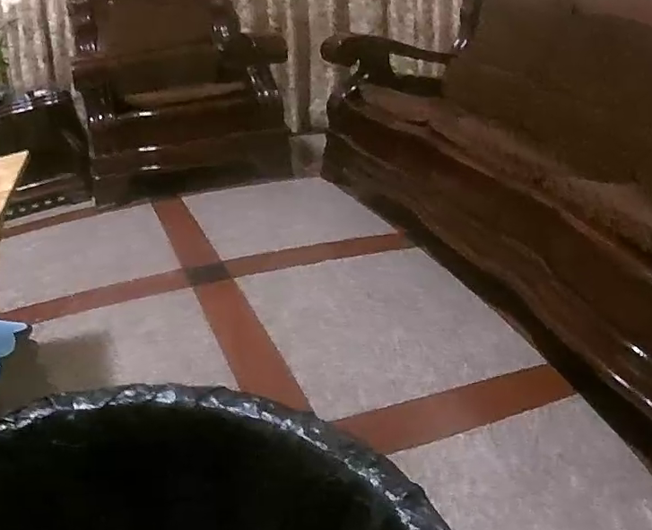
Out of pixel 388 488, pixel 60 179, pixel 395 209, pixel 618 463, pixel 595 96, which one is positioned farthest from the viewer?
pixel 60 179

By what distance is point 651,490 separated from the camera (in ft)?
2.965

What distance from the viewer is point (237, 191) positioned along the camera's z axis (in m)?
2.164

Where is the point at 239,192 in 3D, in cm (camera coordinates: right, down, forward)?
(-32.9, -29.0, 214.4)

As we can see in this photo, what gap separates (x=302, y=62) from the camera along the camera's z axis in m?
2.971

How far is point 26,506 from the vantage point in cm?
26.6

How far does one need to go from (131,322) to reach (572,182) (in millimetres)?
1147

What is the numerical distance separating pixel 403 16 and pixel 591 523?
279.9 cm

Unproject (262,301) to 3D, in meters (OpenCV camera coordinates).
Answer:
(-0.164, 0.095, 1.420)

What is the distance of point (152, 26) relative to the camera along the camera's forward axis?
2.384 meters

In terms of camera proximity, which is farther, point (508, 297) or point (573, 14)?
point (573, 14)

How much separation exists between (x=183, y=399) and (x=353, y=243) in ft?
4.814

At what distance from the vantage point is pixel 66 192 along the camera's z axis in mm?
2087

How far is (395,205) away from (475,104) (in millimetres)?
562

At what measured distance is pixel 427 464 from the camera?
948 millimetres

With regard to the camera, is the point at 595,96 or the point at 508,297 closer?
the point at 508,297

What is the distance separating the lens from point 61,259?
64.90 inches

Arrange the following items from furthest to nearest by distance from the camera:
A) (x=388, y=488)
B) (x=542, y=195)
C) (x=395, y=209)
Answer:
(x=395, y=209)
(x=542, y=195)
(x=388, y=488)

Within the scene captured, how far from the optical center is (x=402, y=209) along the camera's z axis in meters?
1.816

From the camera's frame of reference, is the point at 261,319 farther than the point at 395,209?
No

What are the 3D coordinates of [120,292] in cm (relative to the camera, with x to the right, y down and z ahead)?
(-56.4, 6.5, 145.4)

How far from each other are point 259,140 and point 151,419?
2.027 metres

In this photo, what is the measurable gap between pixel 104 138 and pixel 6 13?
1075 millimetres
